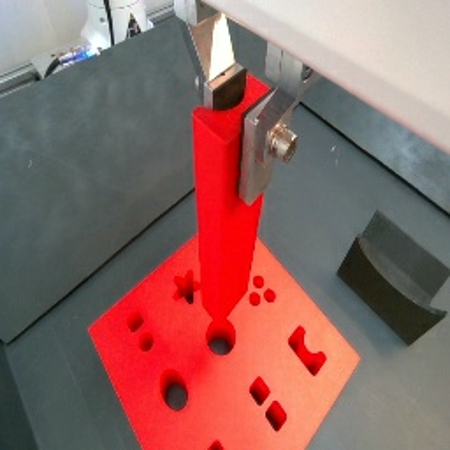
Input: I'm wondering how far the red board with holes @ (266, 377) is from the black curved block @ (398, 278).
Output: Around 25.7 centimetres
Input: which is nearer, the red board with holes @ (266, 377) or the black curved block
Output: The red board with holes
